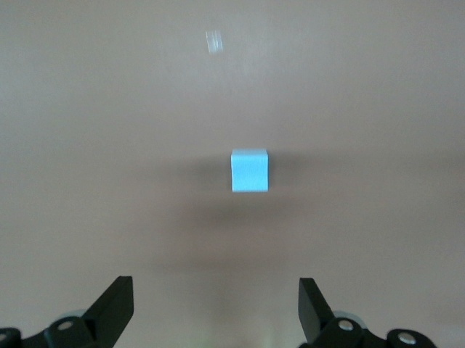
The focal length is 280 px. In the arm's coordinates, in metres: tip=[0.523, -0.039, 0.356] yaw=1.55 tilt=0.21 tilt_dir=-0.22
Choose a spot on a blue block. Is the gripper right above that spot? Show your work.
Blue block: at (249, 162)
Going straight down, the gripper lands at: (236, 160)
Error right in the picture ~ 0.022 m
Error up in the picture ~ -0.005 m
Picture right, in the arm's axes = (cos(yaw), sin(yaw)) = (cos(1.55), sin(1.55)) = (0.021, 1.000)
Picture up, in the arm's axes = (-sin(yaw), cos(yaw)) = (-1.000, 0.021)
Move = error right * picture right + error up * picture up = 0.022 * (0.021, 1.000) + (-0.005) * (-1.000, 0.021) = (0.005, 0.022) m
Target = tip + move = (0.523, -0.039) + (0.005, 0.022) = (0.528, -0.017) m
Length of the move = sqrt(0.005**2 + 0.022**2) = 0.023 m
Lined up (within 0.02 m)? 0.023 >= 0.02, so no
